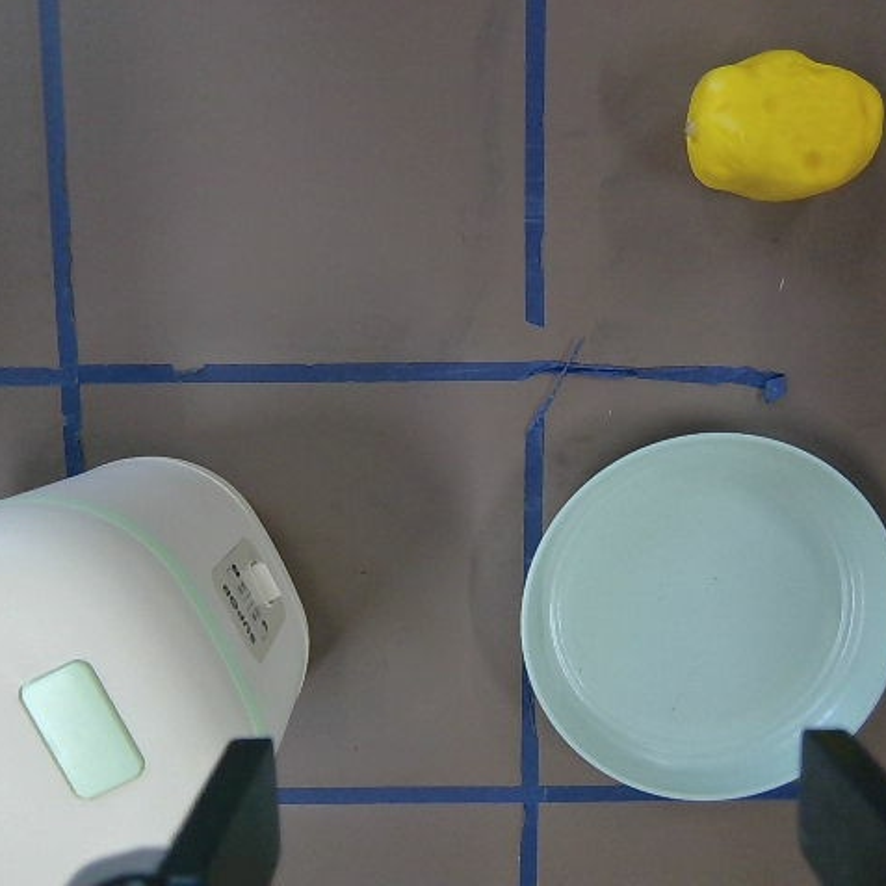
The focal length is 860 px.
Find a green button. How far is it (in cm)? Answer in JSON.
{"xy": [75, 714], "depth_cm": 28.2}
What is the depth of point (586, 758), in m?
0.455
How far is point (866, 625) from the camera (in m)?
0.457
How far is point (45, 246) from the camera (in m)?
0.442
